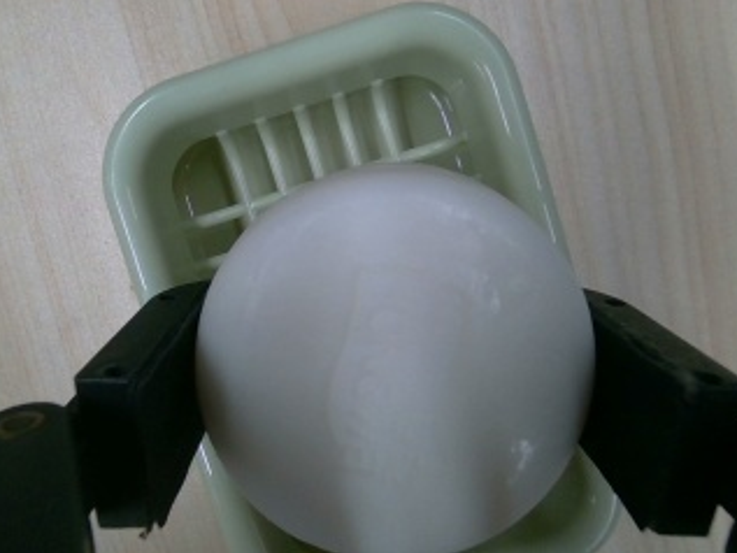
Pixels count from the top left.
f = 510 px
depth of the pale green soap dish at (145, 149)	9.6 centimetres
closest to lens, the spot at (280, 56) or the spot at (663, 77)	the spot at (280, 56)
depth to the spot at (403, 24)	9.6 centimetres
